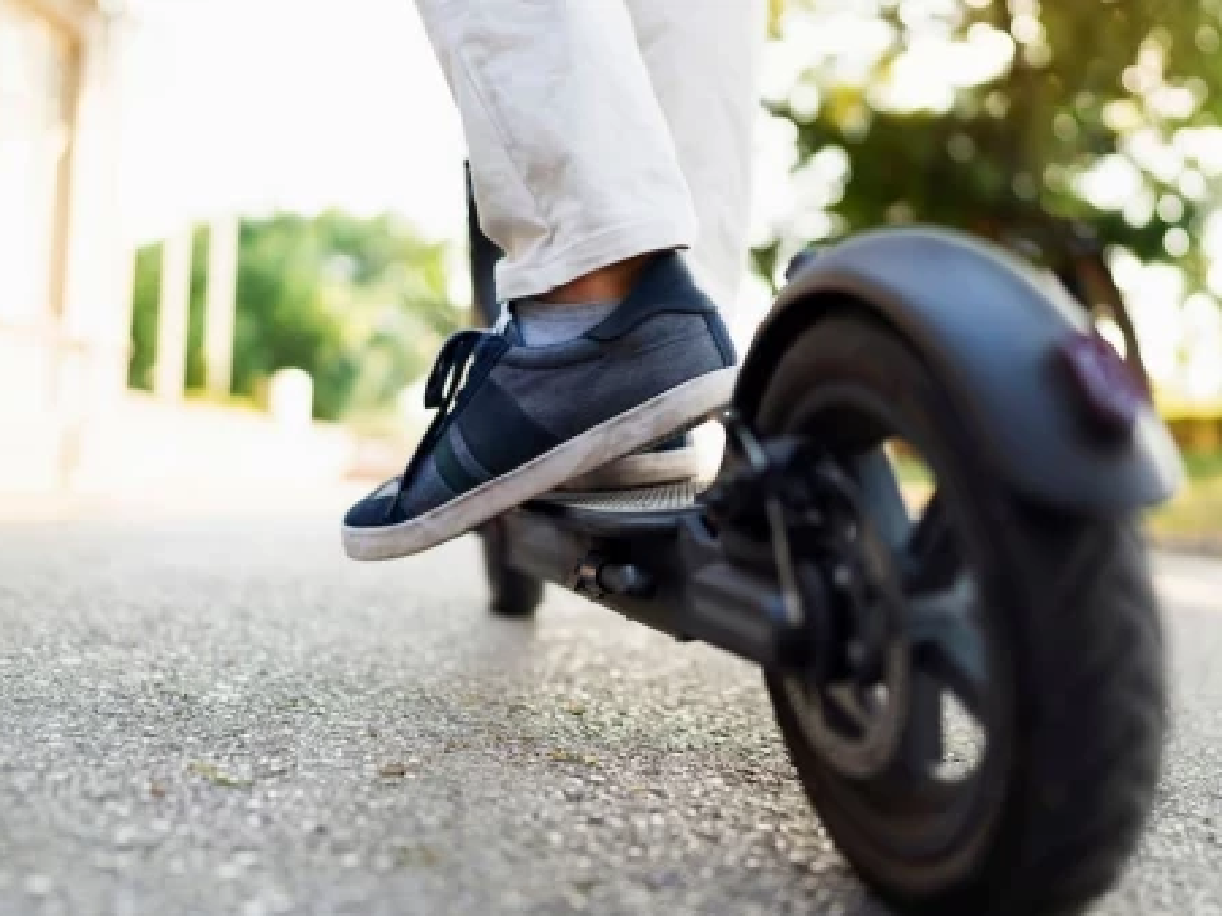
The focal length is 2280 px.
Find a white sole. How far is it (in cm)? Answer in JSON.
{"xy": [548, 470], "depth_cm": 128.5}
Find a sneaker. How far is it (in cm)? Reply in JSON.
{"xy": [548, 413], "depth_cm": 128.3}
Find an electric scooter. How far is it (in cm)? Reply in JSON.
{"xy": [914, 570], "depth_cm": 102.7}
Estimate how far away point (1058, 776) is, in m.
0.95
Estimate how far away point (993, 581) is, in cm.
96.1
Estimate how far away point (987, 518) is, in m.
0.97
